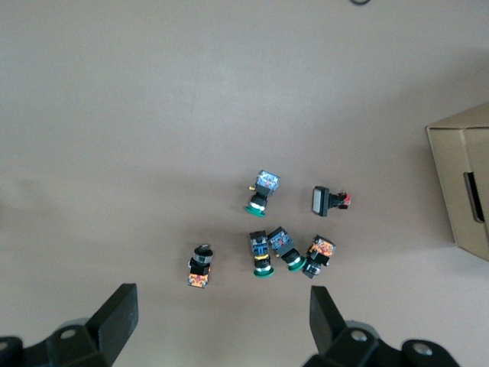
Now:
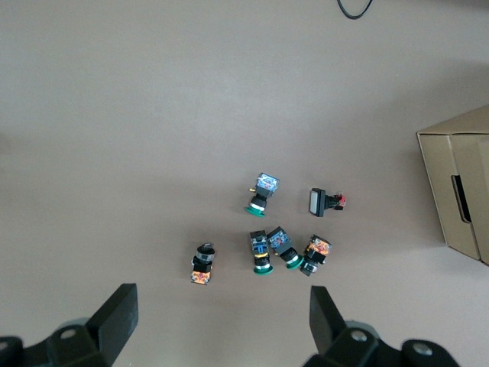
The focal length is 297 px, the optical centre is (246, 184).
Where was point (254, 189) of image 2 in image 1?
[253, 187]
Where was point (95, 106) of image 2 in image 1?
[84, 100]
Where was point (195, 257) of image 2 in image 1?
[192, 259]
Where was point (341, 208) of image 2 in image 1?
[346, 207]
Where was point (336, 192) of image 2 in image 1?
[340, 190]
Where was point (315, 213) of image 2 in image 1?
[318, 213]
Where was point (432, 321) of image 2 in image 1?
[441, 324]
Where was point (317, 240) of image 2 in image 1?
[320, 241]
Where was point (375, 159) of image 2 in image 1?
[382, 155]
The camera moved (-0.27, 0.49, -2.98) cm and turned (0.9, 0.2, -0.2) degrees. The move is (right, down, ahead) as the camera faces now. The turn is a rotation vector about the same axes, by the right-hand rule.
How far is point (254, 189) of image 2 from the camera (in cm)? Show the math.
Match in image 1: (253, 187)
Lens distortion: small
Without the rotation = (253, 187) rotated by (-0.9, -0.2, 0.2) degrees = (252, 192)
Disparity in y = 192 − 189 = 3 px, too small to triangulate
Estimated depth ≈ 56.5 cm
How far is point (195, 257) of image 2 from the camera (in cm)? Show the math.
Match in image 1: (192, 259)
Lens distortion: small
Without the rotation = (192, 259) rotated by (-0.9, -0.2, 0.2) degrees = (190, 264)
Disparity in y = 264 − 257 = 7 px, too small to triangulate
Estimated depth ≈ 56.1 cm
